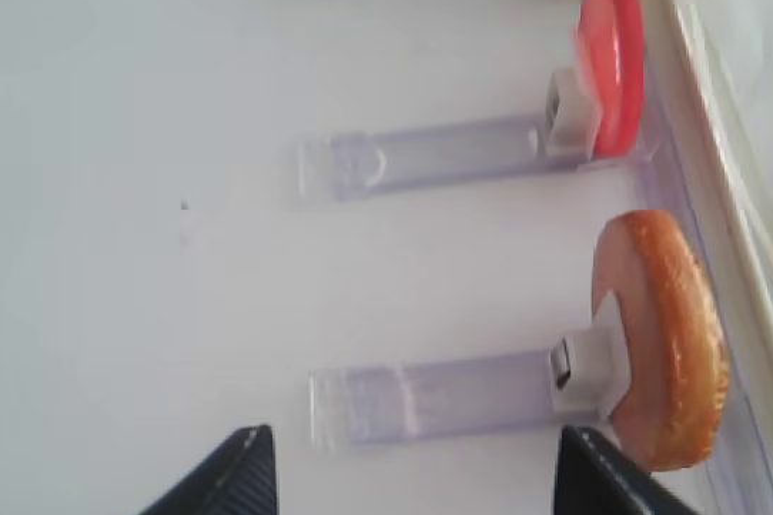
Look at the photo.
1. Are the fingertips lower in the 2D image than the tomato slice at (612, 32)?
Yes
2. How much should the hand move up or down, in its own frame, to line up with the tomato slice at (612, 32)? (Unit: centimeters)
6.4 centimeters up
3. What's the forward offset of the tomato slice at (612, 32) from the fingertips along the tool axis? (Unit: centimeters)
About 20.5 centimeters
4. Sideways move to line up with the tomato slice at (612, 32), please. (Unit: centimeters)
8.5 centimeters right
